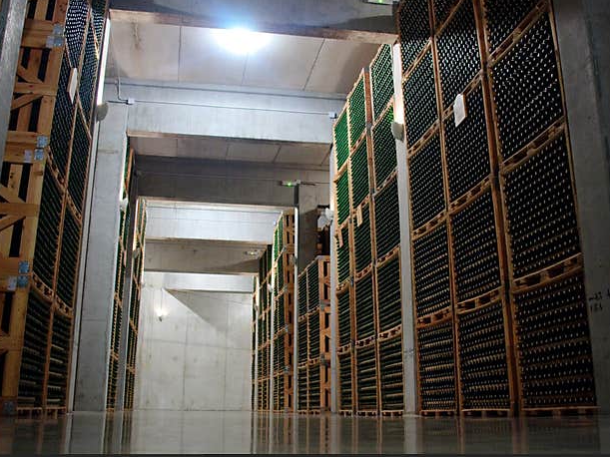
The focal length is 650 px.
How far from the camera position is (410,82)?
9850 millimetres

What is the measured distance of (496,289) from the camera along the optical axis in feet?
21.9

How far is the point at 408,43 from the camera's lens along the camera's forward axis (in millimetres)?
10182

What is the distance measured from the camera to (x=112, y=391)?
50.4ft

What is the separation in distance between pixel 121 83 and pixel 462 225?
929cm

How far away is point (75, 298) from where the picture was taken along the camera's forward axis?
10310 millimetres

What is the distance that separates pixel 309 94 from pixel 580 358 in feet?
35.4

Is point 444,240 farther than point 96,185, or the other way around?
point 96,185

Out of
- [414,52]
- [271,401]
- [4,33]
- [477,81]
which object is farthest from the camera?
[271,401]

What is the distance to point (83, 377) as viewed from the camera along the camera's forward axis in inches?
495

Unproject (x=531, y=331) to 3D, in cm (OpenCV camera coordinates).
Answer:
(210, 95, 609)

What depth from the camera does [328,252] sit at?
18926 mm

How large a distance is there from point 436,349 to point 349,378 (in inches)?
183

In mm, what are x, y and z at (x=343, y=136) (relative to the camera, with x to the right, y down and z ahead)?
(856, -2029, 14274)

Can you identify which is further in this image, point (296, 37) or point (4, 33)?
point (296, 37)

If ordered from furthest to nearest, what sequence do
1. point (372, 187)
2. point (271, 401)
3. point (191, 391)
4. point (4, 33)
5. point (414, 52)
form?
point (191, 391), point (271, 401), point (372, 187), point (414, 52), point (4, 33)

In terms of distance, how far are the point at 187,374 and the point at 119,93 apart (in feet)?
62.4

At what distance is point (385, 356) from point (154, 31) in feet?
24.2

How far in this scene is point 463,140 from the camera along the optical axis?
770cm

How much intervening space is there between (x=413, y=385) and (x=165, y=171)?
11.6 metres

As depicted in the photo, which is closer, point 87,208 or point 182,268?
point 87,208

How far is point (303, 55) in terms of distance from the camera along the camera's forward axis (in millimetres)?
13363

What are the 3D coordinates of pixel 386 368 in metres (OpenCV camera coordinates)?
(1.30, 2.21, 10.47)
